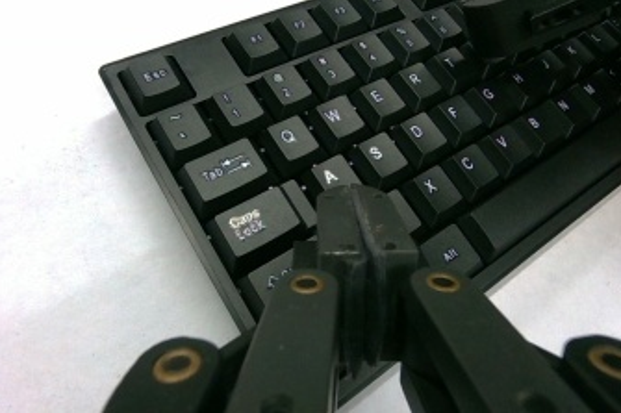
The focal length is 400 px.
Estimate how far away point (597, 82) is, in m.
0.170
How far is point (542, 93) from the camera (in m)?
0.163
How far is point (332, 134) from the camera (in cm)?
13.3
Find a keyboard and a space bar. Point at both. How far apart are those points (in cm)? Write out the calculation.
Keyboard: at (340, 93), depth ≈ 14.4 cm
Space bar: at (495, 225), depth ≈ 13.2 cm
Gap across the image ≈ 6.9 cm
Depth gap = 14.4 - 13.2 = 1.2 cm
Total distance = √(gap across the image² + depth gap²) = √(6.9² + 1.2²) = 7.0 cm
